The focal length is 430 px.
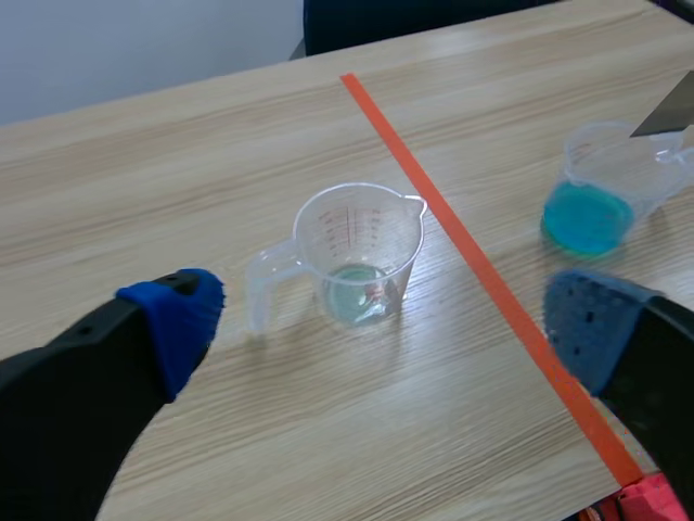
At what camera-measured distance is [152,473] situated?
0.962 feet

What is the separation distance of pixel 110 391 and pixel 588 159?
43.2cm

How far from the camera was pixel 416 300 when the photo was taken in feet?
1.211

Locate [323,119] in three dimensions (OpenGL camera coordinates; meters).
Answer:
(-0.033, 0.180, -0.514)

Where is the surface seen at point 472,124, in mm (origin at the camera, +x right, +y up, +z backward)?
(145, 173, -507)

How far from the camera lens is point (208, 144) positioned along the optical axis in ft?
1.606

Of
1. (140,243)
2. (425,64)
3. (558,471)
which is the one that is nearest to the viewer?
(558,471)

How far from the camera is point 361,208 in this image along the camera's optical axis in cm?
34.1

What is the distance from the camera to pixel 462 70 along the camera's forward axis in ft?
1.878

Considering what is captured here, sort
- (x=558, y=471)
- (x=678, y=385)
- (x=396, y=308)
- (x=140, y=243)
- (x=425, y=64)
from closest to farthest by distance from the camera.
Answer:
(x=678, y=385)
(x=558, y=471)
(x=396, y=308)
(x=140, y=243)
(x=425, y=64)

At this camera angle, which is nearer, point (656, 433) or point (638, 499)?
point (656, 433)

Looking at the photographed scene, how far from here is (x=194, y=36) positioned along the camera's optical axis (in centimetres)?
101.0

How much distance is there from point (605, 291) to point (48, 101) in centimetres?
95.8

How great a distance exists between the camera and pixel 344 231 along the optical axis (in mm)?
359

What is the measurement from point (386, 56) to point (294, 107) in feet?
0.551

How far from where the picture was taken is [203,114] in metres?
0.523

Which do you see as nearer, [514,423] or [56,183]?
[514,423]

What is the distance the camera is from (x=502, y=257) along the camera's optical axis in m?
0.394

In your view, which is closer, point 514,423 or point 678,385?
point 678,385

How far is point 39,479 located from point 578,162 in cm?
44.1

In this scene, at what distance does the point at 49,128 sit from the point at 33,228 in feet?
0.541

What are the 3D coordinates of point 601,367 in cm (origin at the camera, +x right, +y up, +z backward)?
(5.5, -2.2, -9.2)

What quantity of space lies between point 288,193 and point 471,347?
23.7cm
